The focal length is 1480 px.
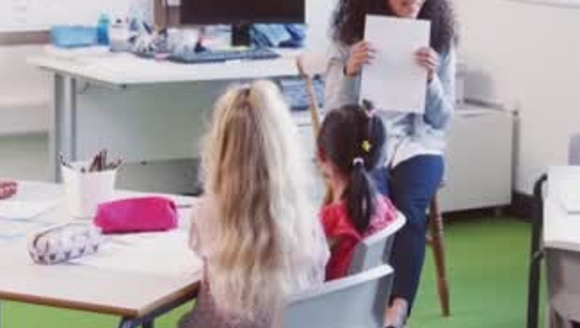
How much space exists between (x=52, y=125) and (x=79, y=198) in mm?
2328

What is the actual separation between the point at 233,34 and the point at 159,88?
1.23 ft

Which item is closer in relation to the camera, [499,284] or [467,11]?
[499,284]

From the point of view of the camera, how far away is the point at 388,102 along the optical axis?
4347mm

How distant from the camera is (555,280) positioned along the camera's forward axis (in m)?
3.19

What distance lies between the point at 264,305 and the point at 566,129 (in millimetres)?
3324

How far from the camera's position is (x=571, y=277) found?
10.3 feet

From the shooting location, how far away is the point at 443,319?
4.89 metres

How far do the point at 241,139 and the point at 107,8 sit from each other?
3.06m

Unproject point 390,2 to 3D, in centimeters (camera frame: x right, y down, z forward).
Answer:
(30, -48, 444)

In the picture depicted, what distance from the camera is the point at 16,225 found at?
3.43 meters

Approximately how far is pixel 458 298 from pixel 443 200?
1.07 meters

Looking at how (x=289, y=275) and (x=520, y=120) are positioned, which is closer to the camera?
(x=289, y=275)

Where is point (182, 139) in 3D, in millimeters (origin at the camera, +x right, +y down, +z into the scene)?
(-438, -98, 6014)

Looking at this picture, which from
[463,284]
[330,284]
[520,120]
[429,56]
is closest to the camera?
[330,284]

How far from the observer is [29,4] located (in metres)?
5.72

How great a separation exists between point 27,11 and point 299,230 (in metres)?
3.02

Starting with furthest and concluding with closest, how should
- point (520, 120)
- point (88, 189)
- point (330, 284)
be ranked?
1. point (520, 120)
2. point (88, 189)
3. point (330, 284)

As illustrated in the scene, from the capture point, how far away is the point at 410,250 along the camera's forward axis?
434 cm

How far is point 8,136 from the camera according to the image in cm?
576

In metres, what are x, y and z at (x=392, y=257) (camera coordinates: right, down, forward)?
(0.30, 0.27, 4.35)

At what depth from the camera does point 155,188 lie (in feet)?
20.3

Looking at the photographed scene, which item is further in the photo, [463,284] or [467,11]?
[467,11]
